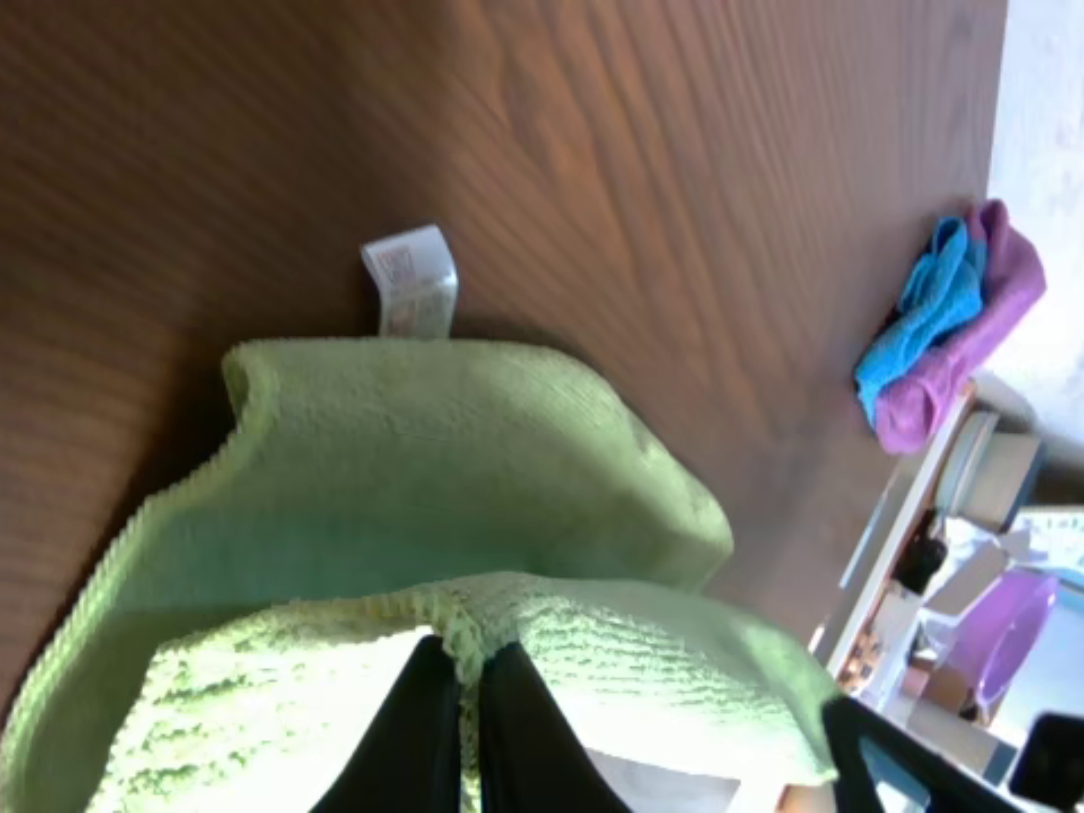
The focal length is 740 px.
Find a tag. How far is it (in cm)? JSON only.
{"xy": [409, 258], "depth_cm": 16.5}
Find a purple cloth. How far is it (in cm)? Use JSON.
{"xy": [915, 398], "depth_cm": 56.1}
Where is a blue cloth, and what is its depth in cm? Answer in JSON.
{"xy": [940, 301], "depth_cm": 52.7}
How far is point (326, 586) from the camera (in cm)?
16.9
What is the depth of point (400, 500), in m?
0.174
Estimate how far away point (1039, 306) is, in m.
0.827
